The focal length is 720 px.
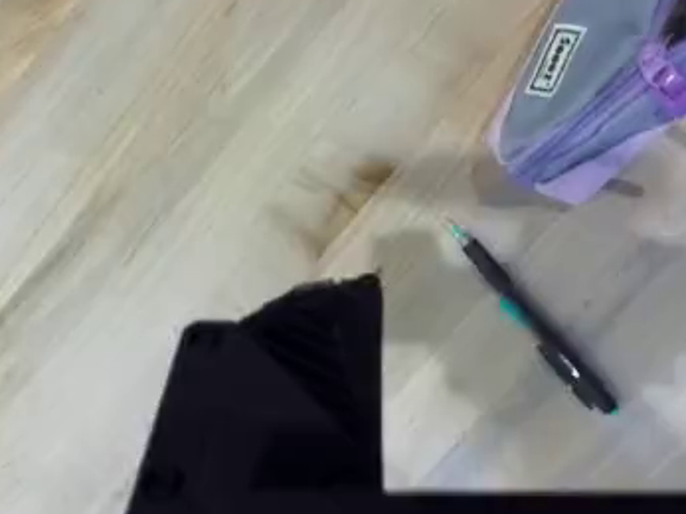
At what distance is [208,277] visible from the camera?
1.517ft

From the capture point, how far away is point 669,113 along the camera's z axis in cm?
32.4

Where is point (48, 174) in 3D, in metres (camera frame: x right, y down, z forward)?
(-0.192, -0.054, 0.482)

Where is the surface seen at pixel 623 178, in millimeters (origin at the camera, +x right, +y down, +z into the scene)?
(164, -46, 411)

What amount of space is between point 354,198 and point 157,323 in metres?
0.151

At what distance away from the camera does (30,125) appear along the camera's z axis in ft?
1.584

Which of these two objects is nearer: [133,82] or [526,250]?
[526,250]

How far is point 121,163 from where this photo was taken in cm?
47.1

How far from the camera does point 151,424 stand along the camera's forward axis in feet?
1.556

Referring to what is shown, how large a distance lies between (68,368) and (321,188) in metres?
0.205

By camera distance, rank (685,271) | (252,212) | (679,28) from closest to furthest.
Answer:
(679,28) → (685,271) → (252,212)

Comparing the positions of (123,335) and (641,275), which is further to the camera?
(123,335)

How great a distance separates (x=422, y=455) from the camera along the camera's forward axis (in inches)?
17.31

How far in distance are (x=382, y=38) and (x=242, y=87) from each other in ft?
0.306

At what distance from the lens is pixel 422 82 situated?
1.417 feet

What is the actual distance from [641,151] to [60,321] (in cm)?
38.0

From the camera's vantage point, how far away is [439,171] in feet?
1.416

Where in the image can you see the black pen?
(534,313)
